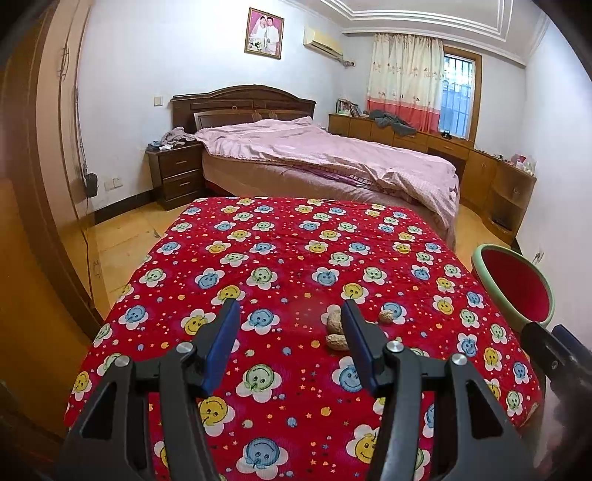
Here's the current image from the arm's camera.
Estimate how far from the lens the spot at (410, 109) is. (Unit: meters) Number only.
2.7
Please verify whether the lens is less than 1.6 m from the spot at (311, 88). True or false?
false
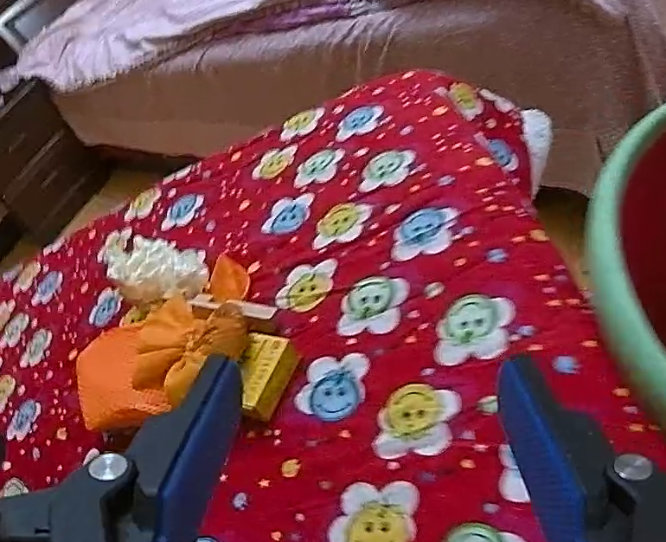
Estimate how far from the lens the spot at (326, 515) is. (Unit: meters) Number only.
0.2
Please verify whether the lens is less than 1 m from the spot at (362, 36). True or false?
true
